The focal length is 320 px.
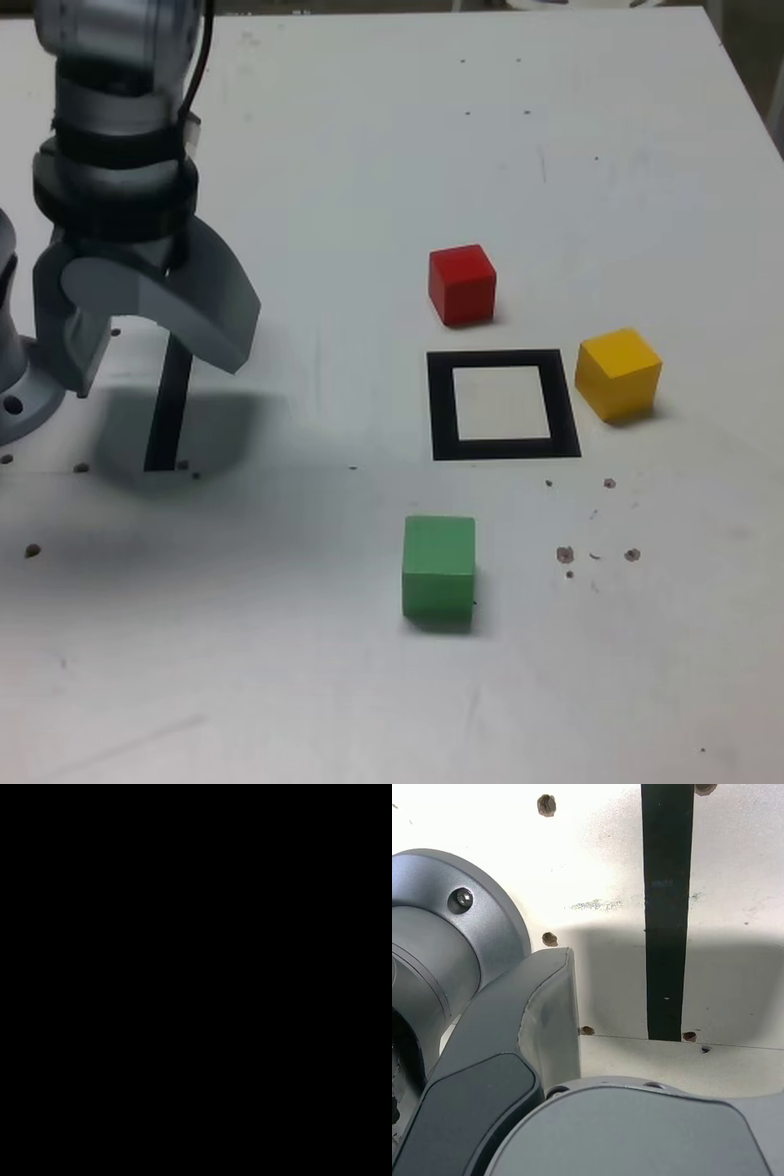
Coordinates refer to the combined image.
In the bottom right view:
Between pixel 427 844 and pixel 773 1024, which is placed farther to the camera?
pixel 773 1024

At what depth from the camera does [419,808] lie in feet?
0.49

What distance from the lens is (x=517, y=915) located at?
16.9 cm

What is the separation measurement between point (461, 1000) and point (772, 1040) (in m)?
0.18

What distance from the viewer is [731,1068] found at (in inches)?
8.20

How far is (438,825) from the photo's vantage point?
5.97 inches

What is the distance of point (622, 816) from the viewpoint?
0.14 meters

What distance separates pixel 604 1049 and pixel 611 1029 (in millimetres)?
21

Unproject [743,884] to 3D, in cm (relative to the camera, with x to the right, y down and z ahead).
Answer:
(6.8, -4.2, 14.2)

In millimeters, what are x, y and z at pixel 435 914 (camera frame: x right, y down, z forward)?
(-77, -33, 157)

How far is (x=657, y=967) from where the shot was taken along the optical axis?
0.574ft

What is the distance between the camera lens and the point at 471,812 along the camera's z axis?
145 millimetres

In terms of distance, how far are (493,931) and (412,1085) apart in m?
0.08

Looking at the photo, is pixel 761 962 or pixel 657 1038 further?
pixel 657 1038

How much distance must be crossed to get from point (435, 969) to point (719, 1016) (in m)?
0.15

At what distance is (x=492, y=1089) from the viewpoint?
0.07 metres

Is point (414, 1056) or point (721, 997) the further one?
point (721, 997)
